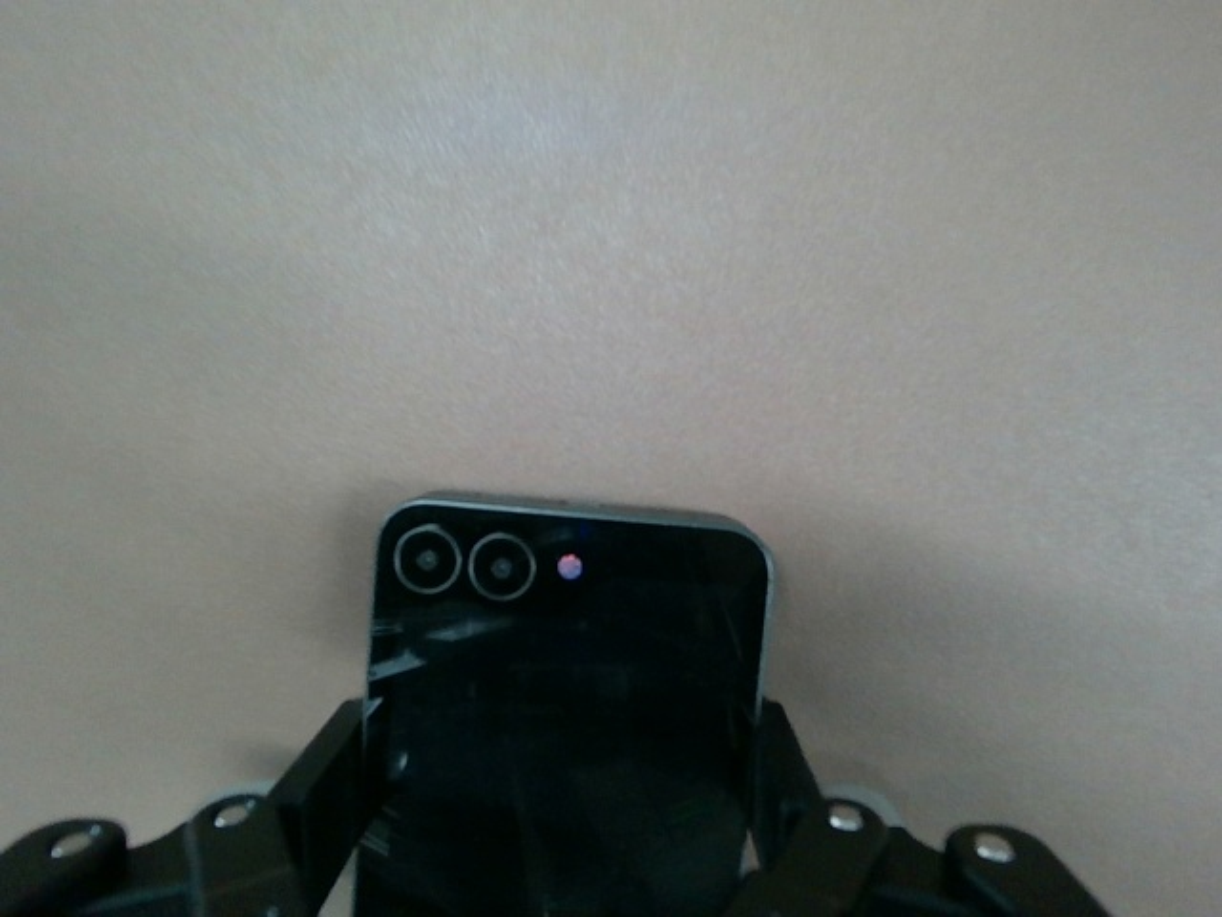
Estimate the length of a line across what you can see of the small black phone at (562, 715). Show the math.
Physical span ~ 7.1 cm
Edge pixels: (368, 702), (752, 728)
Apparent span = sqrt((752 - 368)**2 + (728 - 702)**2) = 385 px
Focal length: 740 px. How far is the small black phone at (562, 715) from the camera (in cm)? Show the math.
Depth = focal length * physical span / apparent span = 740 * 7.1 / 385 = 13.6 cm
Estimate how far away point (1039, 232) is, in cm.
13.9
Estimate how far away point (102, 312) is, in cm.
14.3
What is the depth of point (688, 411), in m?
0.143
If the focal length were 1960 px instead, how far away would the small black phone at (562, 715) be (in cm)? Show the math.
Depth = focal length * physical span / apparent span = 1960 * 7.1 / 385 = 36.1 cm
